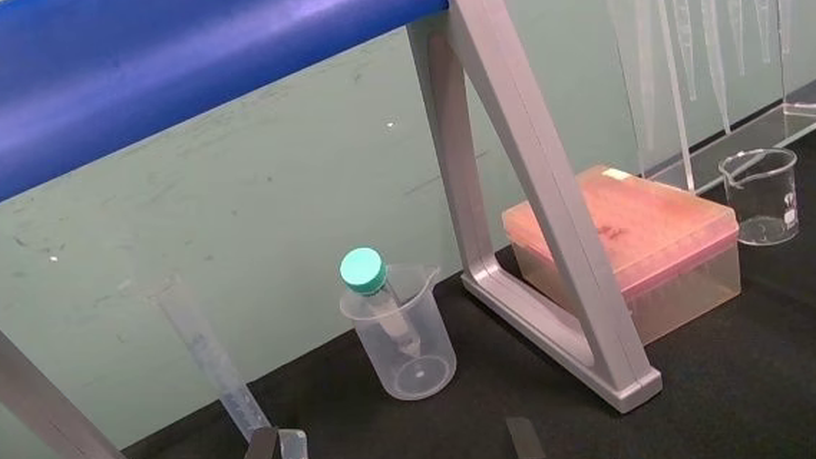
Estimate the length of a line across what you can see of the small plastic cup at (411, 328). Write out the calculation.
True span ≈ 5.0 cm
Edge pixels: (366, 354), (439, 314)
Span in pixels = √((439 - 366)² + (354 - 314)²) = 83 px
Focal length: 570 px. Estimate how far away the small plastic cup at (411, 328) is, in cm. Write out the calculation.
Depth = focal length · true span / span in pixels = 570 · 5.0 / 83 = 34.3 cm
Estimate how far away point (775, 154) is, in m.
0.309
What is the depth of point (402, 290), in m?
0.343
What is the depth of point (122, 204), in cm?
63.9
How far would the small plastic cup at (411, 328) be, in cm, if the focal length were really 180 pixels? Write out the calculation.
Depth = focal length · true span / span in pixels = 180 · 5.0 / 83 = 10.8 cm
